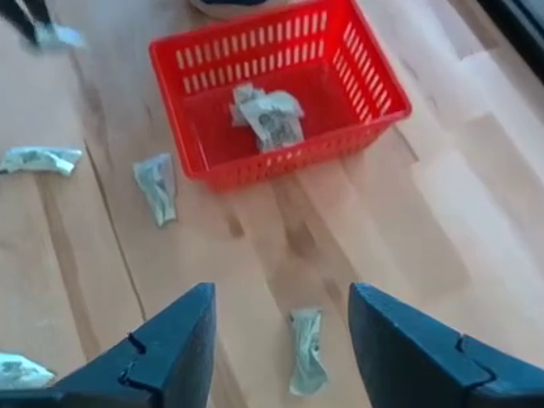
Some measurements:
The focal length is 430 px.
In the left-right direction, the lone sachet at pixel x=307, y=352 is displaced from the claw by 2.6 centimeters to the right.
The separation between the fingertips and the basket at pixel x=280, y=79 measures 27.8 centimeters.
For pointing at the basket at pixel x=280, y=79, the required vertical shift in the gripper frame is up.
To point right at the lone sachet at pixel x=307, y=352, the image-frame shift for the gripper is down.
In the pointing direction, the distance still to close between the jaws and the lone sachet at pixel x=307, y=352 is 13.4 centimeters.
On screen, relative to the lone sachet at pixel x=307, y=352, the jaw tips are higher.
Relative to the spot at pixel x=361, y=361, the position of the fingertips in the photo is higher.
